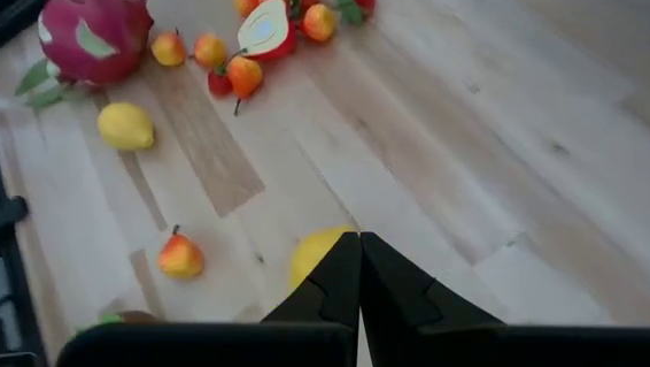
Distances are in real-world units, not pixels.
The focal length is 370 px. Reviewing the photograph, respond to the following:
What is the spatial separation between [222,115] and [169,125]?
5.7 centimetres

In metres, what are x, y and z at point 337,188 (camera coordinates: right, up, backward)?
(0.009, -0.004, -0.296)

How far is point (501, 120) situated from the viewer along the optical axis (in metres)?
0.281

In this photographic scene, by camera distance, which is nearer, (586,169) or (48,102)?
(586,169)

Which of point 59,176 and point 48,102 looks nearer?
point 59,176

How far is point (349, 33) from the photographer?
0.346m

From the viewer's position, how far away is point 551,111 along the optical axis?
27.4 centimetres

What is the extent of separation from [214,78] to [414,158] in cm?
19.8

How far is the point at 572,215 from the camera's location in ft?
0.809

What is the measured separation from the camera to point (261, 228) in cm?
30.1

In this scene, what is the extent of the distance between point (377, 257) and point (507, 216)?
0.206 m

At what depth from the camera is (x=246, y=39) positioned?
1.116ft

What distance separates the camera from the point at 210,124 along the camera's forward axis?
0.351 metres

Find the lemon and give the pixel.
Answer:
(318, 251)

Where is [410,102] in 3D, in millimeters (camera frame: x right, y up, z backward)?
(70, 66, -306)

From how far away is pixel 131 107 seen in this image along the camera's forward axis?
0.341m

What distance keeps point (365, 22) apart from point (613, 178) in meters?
0.235

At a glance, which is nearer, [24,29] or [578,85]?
[578,85]
